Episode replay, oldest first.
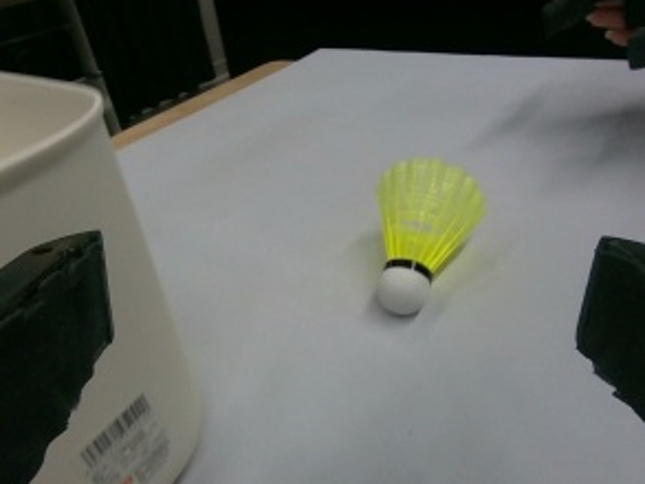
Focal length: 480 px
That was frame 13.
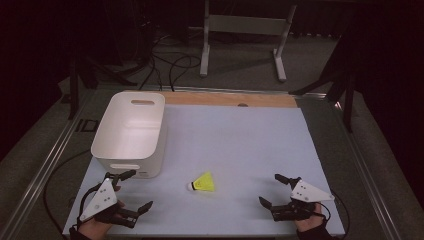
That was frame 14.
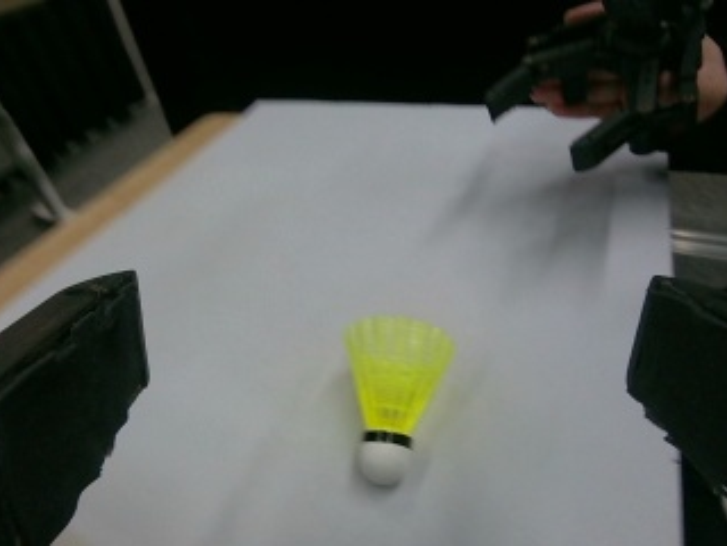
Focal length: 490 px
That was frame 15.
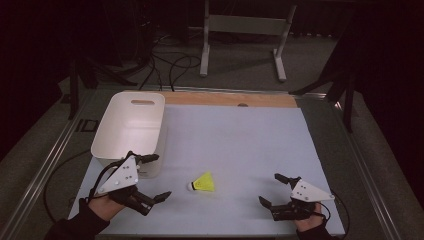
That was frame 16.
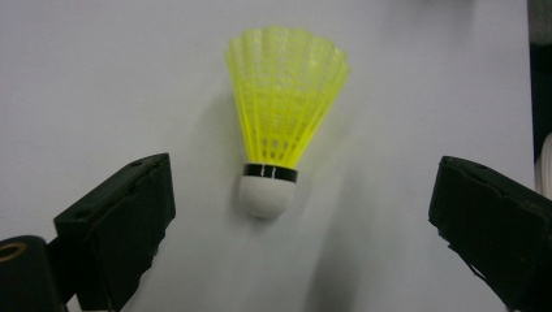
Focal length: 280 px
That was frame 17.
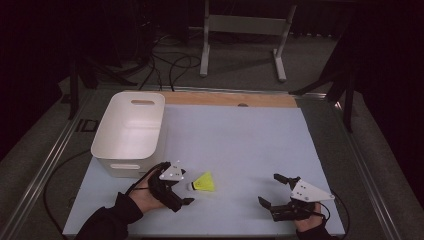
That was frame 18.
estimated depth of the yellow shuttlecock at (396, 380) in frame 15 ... 26 cm
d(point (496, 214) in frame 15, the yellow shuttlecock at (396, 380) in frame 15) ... 22 cm
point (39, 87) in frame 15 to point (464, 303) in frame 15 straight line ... 261 cm
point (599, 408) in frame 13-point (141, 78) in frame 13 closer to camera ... Point (599, 408) in frame 13
